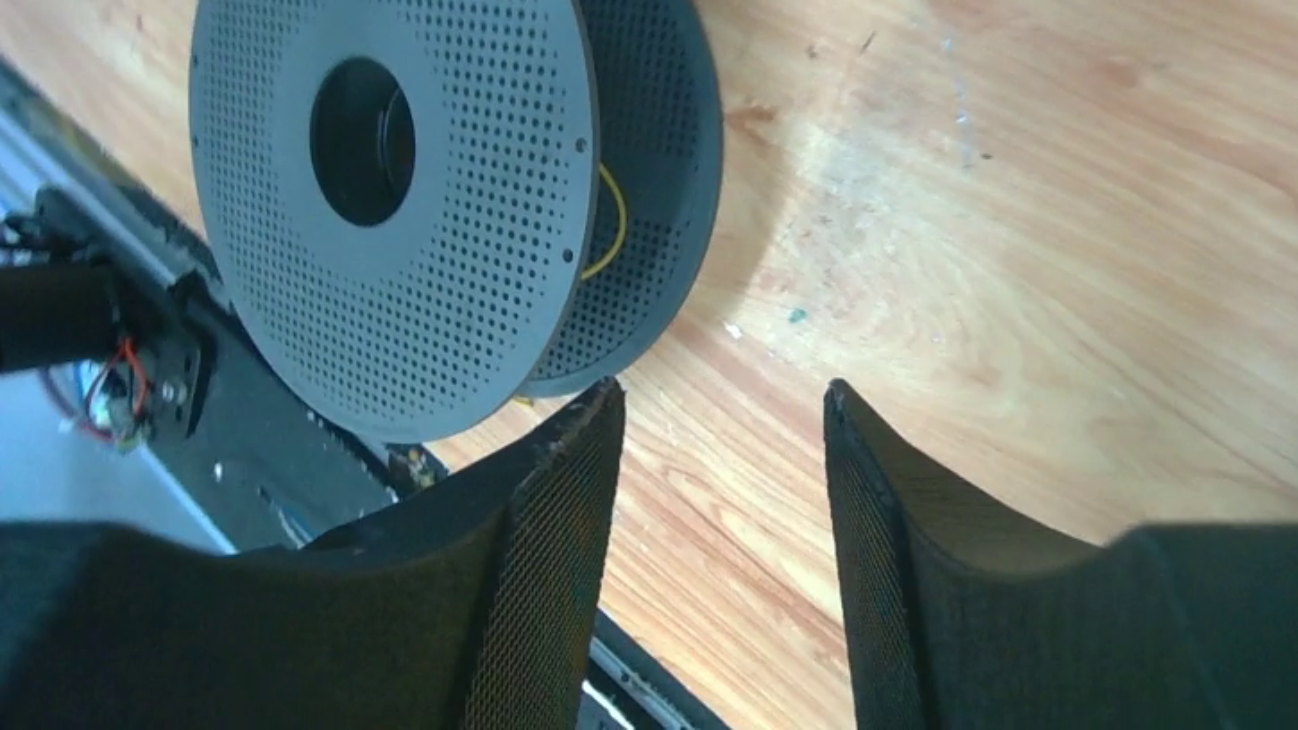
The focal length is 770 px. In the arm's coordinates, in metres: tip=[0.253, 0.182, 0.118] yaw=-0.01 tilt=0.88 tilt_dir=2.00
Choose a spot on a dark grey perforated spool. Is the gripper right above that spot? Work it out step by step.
Dark grey perforated spool: at (656, 72)
Spot straight below the gripper: (884, 332)
Gap right in the picture ~ -0.081 m
Gap up in the picture ~ 0.085 m
Picture right, in the arm's axes = (cos(yaw), sin(yaw)) = (cos(-0.01), sin(-0.01)) = (1.000, -0.010)
Picture up, in the arm's axes = (-sin(yaw), cos(yaw)) = (0.010, 1.000)
Move = gap right * picture right + gap up * picture up = -0.081 * (1.000, -0.010) + 0.085 * (0.010, 1.000) = (-0.080, 0.086) m
Target = tip + move = (0.253, 0.182) + (-0.080, 0.086) = (0.173, 0.268) m
Distance to move = sqrt((-0.080)**2 + 0.086**2) = 0.117 m
Lined up (within 0.02 m)? 0.117 >= 0.02, so no
